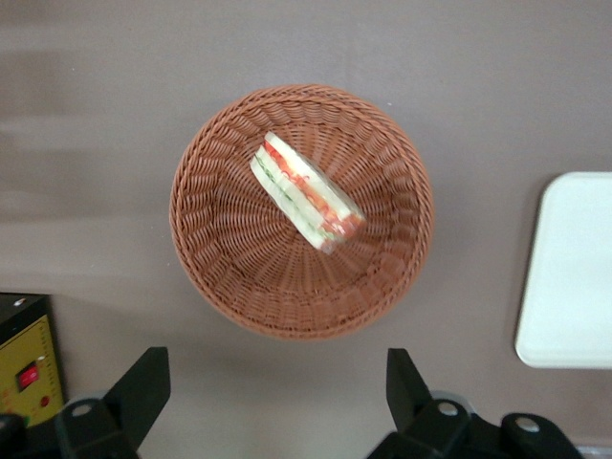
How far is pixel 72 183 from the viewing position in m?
0.46

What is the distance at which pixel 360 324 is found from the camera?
0.44m

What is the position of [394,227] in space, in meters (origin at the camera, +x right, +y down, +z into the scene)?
(0.104, -0.009, 0.449)

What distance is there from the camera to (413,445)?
3.28 inches

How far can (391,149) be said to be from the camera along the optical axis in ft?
1.29

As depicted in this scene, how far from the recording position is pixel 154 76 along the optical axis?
1.391 ft

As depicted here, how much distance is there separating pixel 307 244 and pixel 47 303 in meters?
0.37

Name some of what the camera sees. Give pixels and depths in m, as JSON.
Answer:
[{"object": "sandwich", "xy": [304, 192], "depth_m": 0.355}, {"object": "tray", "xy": [575, 276], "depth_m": 0.478}, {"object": "basket", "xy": [220, 276], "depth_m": 0.459}]

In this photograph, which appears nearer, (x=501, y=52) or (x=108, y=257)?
(x=501, y=52)

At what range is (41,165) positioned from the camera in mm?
457

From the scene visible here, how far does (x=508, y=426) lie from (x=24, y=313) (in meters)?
0.55

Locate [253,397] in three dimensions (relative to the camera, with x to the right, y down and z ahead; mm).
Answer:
(-81, 240, 546)

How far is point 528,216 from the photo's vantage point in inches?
18.07

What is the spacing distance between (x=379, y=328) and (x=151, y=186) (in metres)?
0.35

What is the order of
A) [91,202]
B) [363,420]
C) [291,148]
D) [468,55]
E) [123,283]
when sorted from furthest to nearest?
[363,420] > [123,283] > [91,202] > [468,55] > [291,148]

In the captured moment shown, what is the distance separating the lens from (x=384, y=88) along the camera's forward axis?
421 mm

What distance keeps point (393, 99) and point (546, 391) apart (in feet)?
1.52

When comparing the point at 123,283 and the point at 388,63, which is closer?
the point at 388,63
